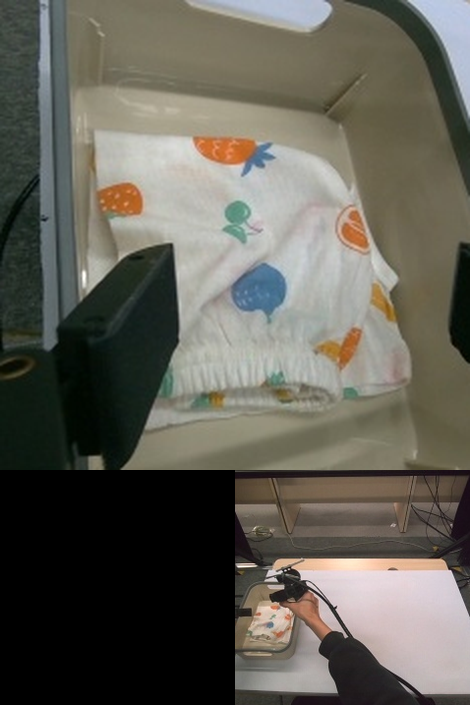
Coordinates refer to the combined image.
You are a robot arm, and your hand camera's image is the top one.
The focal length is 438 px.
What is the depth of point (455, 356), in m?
0.230
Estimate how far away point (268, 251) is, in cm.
22.6
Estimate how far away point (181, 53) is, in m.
0.237
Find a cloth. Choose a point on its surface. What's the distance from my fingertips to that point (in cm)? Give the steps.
Where the fingertips would meet: at (318, 270), depth ≈ 11.4 cm
Cloth: at (258, 282), depth ≈ 21.6 cm
Forward = object depth − fingertip depth = 21.6 − 11.4 = 10.2 cm
Right of the fingertips ≈ -2.1 cm
Down from the fingertips ≈ 1.3 cm
Total distance = √(forward² + right² + down²) = √(10.2² + (-2.1)² + 1.3²) = 10.5 cm
